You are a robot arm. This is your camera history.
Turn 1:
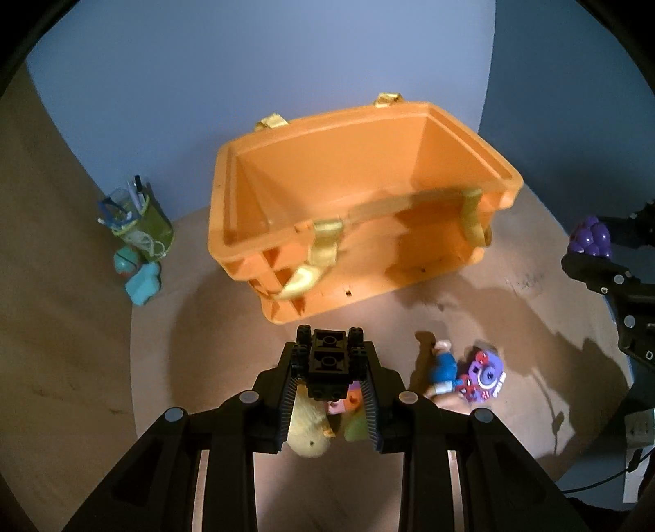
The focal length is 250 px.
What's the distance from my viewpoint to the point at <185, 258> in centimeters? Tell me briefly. Roughly 38.6 cm.
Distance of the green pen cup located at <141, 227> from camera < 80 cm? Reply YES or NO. YES
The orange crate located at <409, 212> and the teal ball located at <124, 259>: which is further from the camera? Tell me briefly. Looks like the teal ball.
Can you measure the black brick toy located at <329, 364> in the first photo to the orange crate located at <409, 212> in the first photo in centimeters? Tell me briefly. Approximately 13.8 cm.
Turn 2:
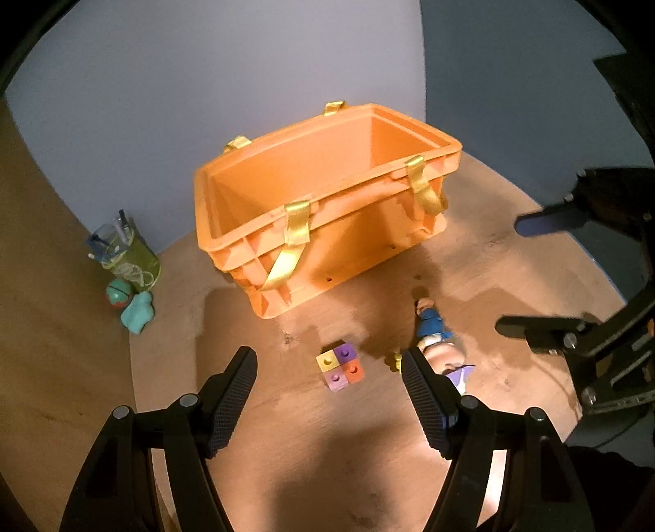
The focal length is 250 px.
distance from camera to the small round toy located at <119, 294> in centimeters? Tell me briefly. Looks like 33.5 cm.
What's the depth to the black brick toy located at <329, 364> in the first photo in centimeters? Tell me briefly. It's about 10.3 cm away.
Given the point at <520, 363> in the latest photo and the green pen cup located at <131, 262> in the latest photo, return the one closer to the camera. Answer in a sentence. The point at <520, 363> in the latest photo is in front.
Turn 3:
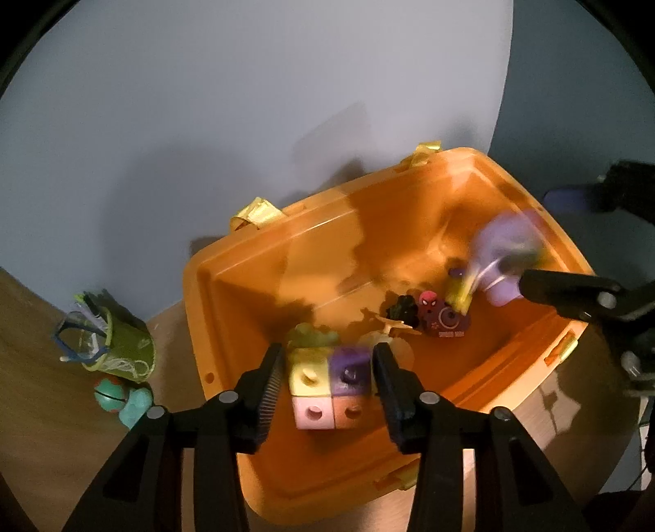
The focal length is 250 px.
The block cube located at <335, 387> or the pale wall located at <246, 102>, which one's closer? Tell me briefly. Should be the block cube.
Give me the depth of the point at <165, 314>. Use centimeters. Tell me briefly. That's 31.3 cm.
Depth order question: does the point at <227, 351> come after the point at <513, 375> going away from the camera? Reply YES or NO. YES
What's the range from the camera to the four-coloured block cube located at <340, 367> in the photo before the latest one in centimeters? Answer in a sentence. The camera is 24.3 cm from the four-coloured block cube located at <340, 367> in the photo before the latest one.
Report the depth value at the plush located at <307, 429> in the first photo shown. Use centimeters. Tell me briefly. It's 20.8 cm away.
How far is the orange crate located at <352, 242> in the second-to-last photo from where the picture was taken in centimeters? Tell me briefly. Its depth is about 29.2 cm.
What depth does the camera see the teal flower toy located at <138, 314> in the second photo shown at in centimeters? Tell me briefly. I'd say 35.0 cm.
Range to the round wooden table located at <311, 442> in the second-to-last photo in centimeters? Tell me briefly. Roughly 21.7 cm from the viewpoint.
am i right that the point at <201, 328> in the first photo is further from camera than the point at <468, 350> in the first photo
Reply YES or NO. YES
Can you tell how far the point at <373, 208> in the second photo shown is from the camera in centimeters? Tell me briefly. 26.3 cm, roughly.
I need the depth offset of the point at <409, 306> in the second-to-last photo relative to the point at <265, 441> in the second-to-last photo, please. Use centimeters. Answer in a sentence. The point at <409, 306> in the second-to-last photo is 5.9 cm farther back.
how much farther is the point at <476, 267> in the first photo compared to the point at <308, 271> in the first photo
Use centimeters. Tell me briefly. by 7.7 cm
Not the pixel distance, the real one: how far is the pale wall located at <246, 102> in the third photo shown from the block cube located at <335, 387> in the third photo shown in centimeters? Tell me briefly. About 24.4 cm, straight-line.
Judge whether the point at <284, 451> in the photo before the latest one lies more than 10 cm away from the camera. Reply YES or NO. YES
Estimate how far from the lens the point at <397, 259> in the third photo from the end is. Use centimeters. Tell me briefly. Estimated at 26.4 cm.
